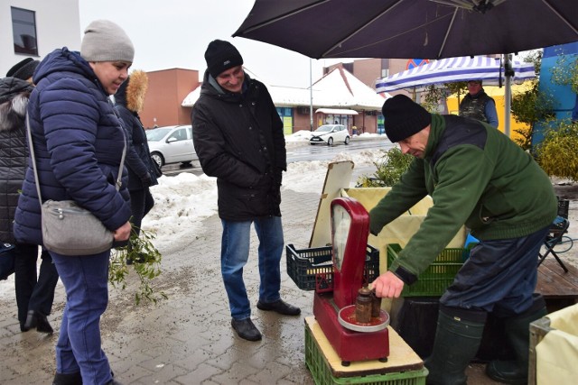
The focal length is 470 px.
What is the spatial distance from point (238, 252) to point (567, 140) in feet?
20.5

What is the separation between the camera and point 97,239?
2.41m

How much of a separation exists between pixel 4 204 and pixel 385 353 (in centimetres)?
278

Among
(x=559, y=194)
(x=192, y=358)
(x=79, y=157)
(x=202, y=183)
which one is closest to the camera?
(x=79, y=157)

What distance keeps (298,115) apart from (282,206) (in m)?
38.4

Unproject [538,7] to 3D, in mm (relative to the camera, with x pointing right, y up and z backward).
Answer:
(1791, 1328, -3389)

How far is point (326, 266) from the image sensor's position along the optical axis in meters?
2.78

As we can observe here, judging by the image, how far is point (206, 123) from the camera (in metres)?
3.32

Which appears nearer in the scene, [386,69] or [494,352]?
[494,352]

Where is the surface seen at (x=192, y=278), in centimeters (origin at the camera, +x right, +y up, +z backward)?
(-101, -90, -495)

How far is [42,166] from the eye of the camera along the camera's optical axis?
2.41 metres

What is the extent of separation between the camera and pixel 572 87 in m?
7.68

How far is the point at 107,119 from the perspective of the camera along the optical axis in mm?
2490

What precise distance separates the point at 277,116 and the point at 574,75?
20.0ft

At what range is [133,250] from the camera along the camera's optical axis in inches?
128

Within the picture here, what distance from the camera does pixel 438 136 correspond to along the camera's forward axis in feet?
8.03

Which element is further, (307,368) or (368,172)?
(368,172)

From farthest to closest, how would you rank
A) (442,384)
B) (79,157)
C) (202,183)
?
(202,183) > (442,384) > (79,157)

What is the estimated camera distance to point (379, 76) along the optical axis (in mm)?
66312

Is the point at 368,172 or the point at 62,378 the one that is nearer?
the point at 62,378

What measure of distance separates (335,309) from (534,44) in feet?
9.36

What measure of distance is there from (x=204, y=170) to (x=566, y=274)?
2792 mm

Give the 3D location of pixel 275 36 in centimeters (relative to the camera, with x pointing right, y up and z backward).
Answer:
(-10, 115, -348)
